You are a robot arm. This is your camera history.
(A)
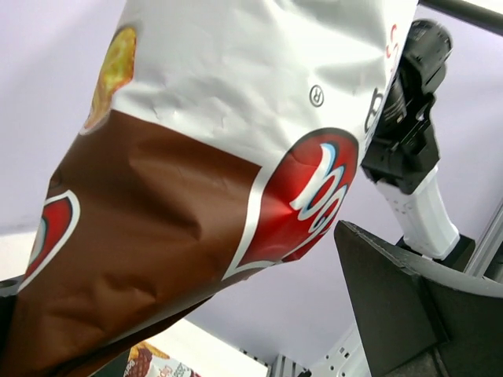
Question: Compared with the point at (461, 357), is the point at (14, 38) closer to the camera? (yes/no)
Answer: no

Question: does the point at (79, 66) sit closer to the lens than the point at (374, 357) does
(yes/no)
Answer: no

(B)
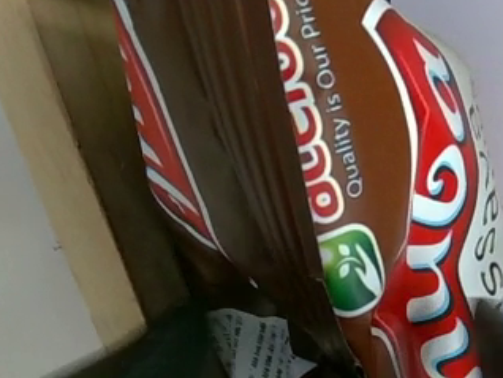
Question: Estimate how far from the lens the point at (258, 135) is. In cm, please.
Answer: 9.3 cm

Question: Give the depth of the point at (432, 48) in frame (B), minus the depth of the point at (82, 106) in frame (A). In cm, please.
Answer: -67.3 cm

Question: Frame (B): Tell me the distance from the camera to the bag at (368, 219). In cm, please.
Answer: 10.3 cm

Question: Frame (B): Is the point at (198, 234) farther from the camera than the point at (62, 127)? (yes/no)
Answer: no

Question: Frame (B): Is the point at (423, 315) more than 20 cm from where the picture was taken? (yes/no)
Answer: no

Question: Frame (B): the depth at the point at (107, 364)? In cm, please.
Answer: 10.5 cm

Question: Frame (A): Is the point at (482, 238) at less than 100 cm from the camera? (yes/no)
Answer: yes

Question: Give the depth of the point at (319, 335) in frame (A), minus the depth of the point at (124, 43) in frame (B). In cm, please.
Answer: 67.8 cm

